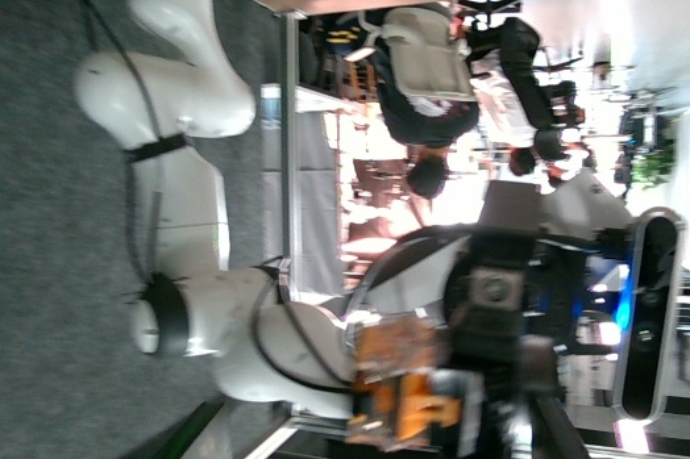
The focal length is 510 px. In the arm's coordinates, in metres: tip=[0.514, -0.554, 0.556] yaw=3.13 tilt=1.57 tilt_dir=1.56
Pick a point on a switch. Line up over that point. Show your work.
Switch: pixel (414, 396)
Spot straight below the gripper: above the picture
Error right in the picture ≈ 0.009 m
Error up in the picture ≈ -0.132 m
Picture right, in the arm's axes = (cos(yaw), sin(yaw)) = (cos(3.13), sin(3.13)) = (-1.000, 0.012)
Picture up, in the arm's axes = (-sin(yaw), cos(yaw)) = (-0.012, -1.000)
Move = error right · picture right + error up · picture up = 0.009 · (-1.000, 0.012) + (-0.132) · (-0.012, -1.000) = (-0.007, 0.132) m
Goal = tip + move = (0.514, -0.554) + (-0.007, 0.132) = (0.507, -0.422) m
Length of the move = √((-0.007)² + 0.132²) = 0.132 m
Lined up before moving (within 0.02 m)? 0.132 ≥ 0.02, so no
